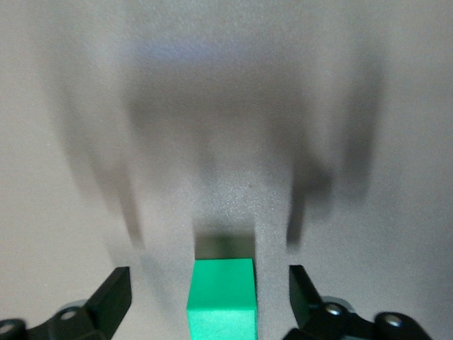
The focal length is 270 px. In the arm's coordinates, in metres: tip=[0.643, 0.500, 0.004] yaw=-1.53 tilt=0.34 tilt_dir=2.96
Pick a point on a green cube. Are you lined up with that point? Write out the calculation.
Green cube: at (221, 297)
Spot straight below the gripper: (210, 270)
Gap right in the picture ≈ 0.009 m
Gap up in the picture ≈ 0.009 m (measured parallel to the ground, though from here the point appears below the landing spot)
Picture right, in the arm's axes = (cos(yaw), sin(yaw)) = (cos(-1.53), sin(-1.53)) = (0.041, -0.999)
Picture up, in the arm's axes = (-sin(yaw), cos(yaw)) = (0.999, 0.041)
Move = gap right × picture right + gap up × picture up = 0.009 × (0.041, -0.999) + 0.009 × (0.999, 0.041) = (0.009, -0.009) m
Goal = tip + move = (0.643, 0.500) + (0.009, -0.009) = (0.652, 0.491) m
Length of the move = √(0.009² + (-0.009)²) = 0.013 m
Lined up (within 0.02 m)? 0.013 < 0.02, so yes
